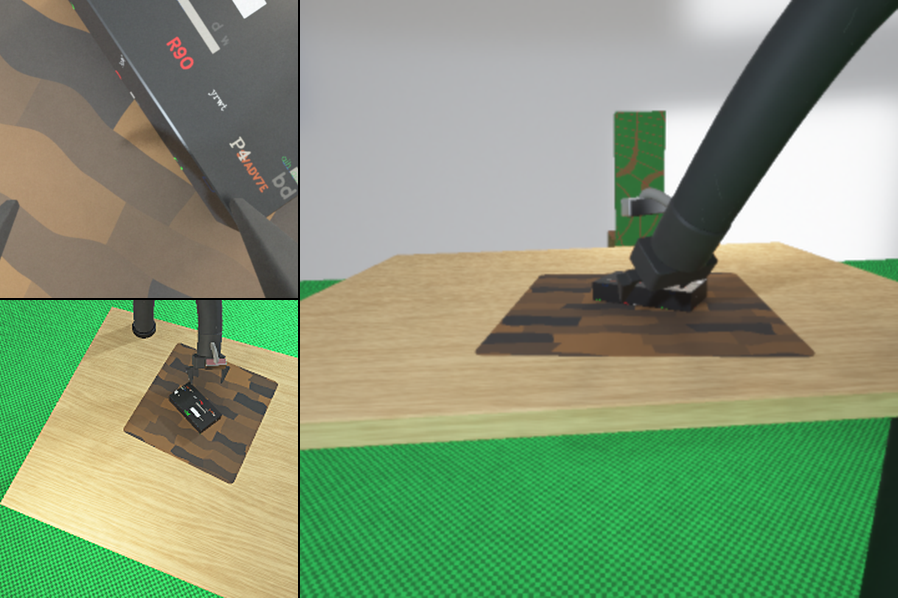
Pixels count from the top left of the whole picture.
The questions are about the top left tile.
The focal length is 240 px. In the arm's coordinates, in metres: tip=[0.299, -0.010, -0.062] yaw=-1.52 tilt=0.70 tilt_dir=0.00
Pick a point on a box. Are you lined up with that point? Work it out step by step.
Box: at (219, 72)
Spot straight below the gripper: (121, 194)
Error right in the image ≈ 0.044 m
Error up in the image ≈ 0.059 m
Image right, in the arm's axes = (cos(yaw), sin(yaw)) = (cos(-1.52), sin(-1.52)) = (0.051, -0.999)
Image up, in the arm's axes = (-sin(yaw), cos(yaw)) = (0.999, 0.051)
Move = error right × image right + error up × image up = 0.044 × (0.051, -0.999) + 0.059 × (0.999, 0.051) = (0.061, -0.041) m
New position = tip + move = (0.299, -0.010) + (0.061, -0.041) = (0.360, -0.051) m
Distance to move = √(0.061² + (-0.041)²) = 0.073 m
Lined up (within 0.02 m)? 0.073 ≥ 0.02, so no
